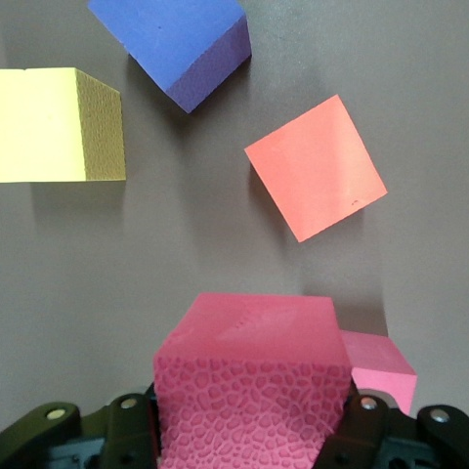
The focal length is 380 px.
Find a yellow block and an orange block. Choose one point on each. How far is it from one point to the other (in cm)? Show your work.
Yellow block: pixel (43, 124), depth ≈ 20.5 cm
Orange block: pixel (317, 171), depth ≈ 21.3 cm
Offset in the image plane ≈ 15.2 cm
Depth offset = 21.3 − 20.5 = 0.8 cm
Straight-line distance = √(offset in the image plane² + depth offset²) = √(15.2² + 0.8²) = 15.2 cm
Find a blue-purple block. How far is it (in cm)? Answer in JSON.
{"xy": [189, 43], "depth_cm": 20.1}
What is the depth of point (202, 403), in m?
0.114
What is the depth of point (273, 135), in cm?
20.9
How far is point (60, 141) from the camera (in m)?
0.206
